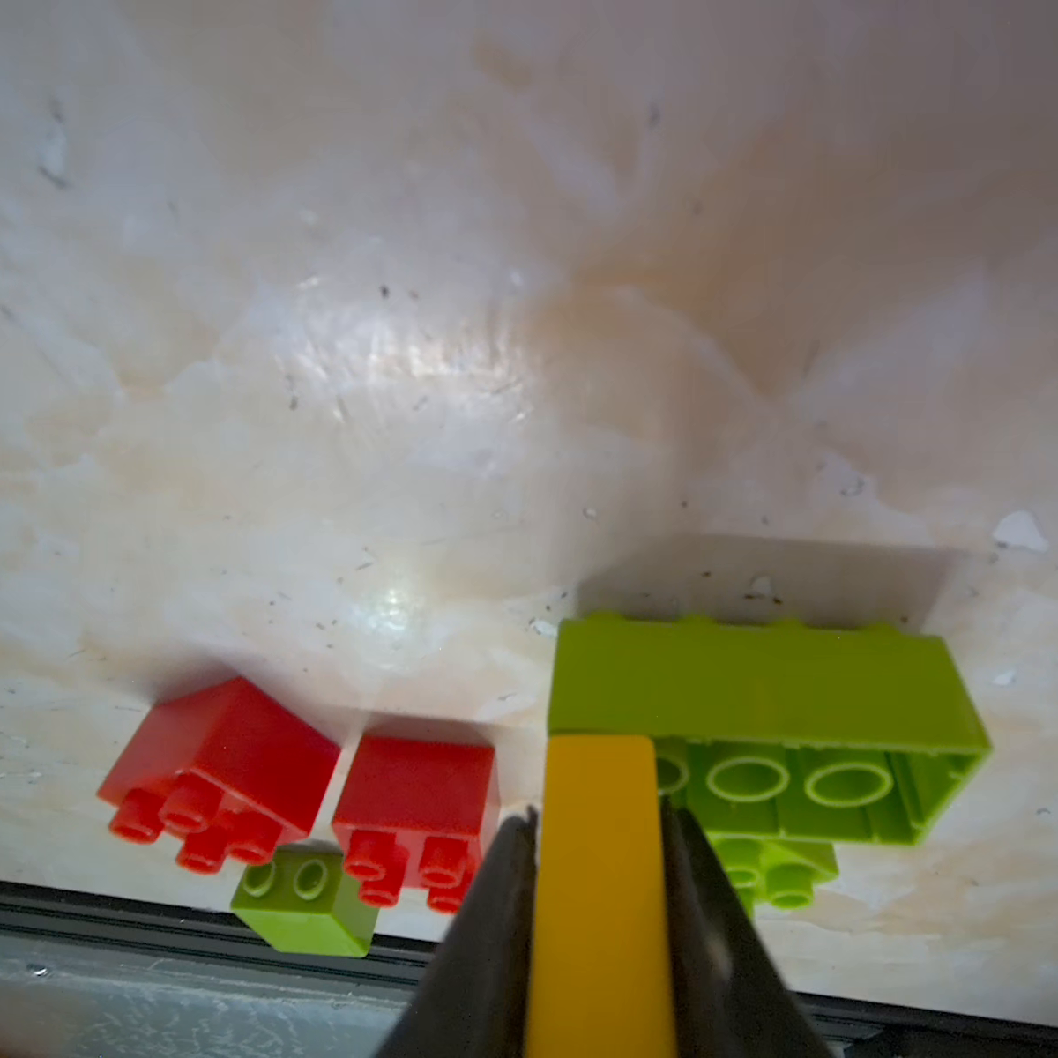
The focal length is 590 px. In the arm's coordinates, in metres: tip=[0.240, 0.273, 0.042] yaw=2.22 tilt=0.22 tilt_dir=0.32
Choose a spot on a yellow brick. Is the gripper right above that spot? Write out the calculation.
Yellow brick: pixel (598, 926)
Where the gripper would land: (610, 681)
Offset right in the image ≈ 0.001 m
Offset up in the image ≈ 0.021 m, ignoring height (the point only appears below the landing spot because of the viewpoint)
Image right, in the arm's axes = (cos(yaw), sin(yaw)) = (cos(2.22), sin(2.22)) = (-0.605, 0.797)
Image up, in the arm's axes = (-sin(yaw), cos(yaw)) = (-0.797, -0.605)
Move = offset right × image right + offset up × image up = 0.001 × (-0.605, 0.797) + 0.021 × (-0.797, -0.605) = (-0.017, -0.012) m
Goal = tip + move = (0.240, 0.273) + (-0.017, -0.012) = (0.223, 0.261) m
Distance to move = √((-0.017)² + (-0.012)²) = 0.021 m
Lined up (within 0.02 m)? 0.021 ≥ 0.02, so no
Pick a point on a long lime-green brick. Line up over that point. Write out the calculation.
Long lime-green brick: pixel (758, 687)
Where the gripper would land: (610, 681)
Offset right in the image ≈ 0.023 m
Offset up in the image ≈ 0.022 m
Image right, in the arm's axes = (cos(yaw), sin(yaw)) = (cos(2.22), sin(2.22)) = (-0.605, 0.797)
Image up, in the arm's axes = (-sin(yaw), cos(yaw)) = (-0.797, -0.605)
Move = offset right × image right + offset up × image up = 0.023 × (-0.605, 0.797) + 0.022 × (-0.797, -0.605) = (-0.031, 0.005) m
Goal = tip + move = (0.240, 0.273) + (-0.031, 0.005) = (0.209, 0.278) m
Distance to move = √((-0.031)² + 0.005²) = 0.031 m
Lined up before the move (within 0.02 m)? 0.031 ≥ 0.02, so no
